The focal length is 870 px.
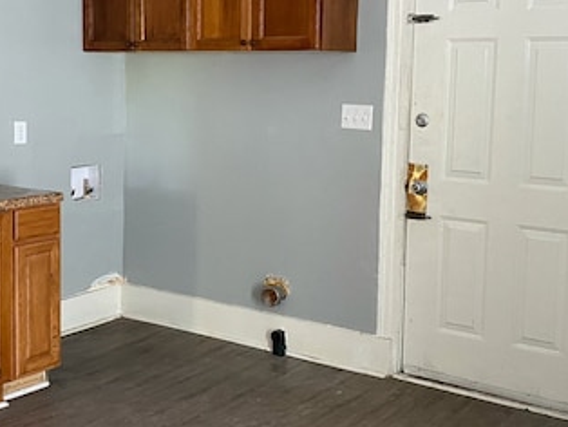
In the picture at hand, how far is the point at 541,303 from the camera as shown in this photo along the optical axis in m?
3.67

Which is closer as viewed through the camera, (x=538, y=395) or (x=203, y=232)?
(x=538, y=395)

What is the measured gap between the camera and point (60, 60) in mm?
4437

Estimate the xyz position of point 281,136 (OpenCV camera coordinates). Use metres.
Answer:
(-0.01, -0.38, 4.29)

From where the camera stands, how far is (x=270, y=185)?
436 centimetres

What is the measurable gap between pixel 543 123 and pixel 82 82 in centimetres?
238

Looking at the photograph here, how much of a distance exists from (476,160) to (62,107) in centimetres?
213

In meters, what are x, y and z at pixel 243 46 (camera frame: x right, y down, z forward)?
(-0.19, -0.76, 3.92)

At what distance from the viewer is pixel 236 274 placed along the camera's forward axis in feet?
14.8

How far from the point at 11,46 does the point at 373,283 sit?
2.08 metres

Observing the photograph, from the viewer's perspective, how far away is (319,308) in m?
4.26

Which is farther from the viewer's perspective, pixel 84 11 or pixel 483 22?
pixel 84 11

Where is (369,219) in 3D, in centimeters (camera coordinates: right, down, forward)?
(39, 3, 406)

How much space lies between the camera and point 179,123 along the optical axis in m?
4.64

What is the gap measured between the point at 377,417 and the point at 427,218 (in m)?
0.91

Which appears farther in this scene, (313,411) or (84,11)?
(84,11)

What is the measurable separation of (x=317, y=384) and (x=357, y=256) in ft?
2.02

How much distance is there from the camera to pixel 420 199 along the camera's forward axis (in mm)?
3934

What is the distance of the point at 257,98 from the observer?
14.2ft

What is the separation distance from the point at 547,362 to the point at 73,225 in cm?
246

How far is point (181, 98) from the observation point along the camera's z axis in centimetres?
462
